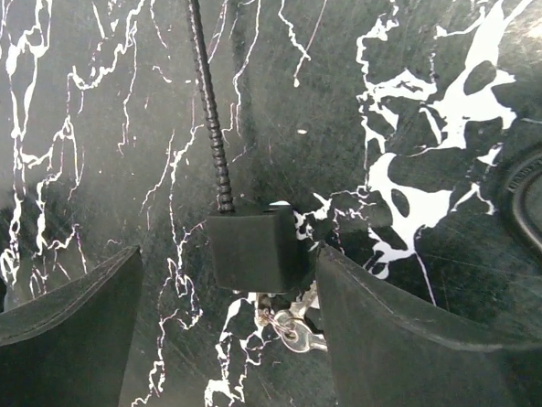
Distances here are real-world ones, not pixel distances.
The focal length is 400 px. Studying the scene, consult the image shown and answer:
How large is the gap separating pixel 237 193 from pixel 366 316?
0.087m

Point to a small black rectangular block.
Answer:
[255,247]

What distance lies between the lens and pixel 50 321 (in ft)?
0.246

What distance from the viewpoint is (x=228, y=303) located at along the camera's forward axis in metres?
0.187

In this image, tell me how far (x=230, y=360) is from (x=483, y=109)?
0.152 m

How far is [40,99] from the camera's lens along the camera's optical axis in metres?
0.236

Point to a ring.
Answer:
(293,333)

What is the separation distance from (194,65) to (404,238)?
110 mm

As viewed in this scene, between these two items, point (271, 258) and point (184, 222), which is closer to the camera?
point (271, 258)

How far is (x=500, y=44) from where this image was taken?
0.373 feet

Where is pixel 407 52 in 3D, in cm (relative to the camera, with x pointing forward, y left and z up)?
(12.6, -4.1, 4.6)

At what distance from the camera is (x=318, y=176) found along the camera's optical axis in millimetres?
150

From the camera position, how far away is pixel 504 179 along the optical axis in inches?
4.63

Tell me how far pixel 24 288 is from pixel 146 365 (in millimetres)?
146

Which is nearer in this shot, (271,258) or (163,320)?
(271,258)

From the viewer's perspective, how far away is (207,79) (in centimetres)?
15.4

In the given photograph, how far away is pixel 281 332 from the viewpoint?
0.568 ft

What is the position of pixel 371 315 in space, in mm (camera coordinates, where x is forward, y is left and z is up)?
(95, -23, -26)

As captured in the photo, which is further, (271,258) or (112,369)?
(271,258)
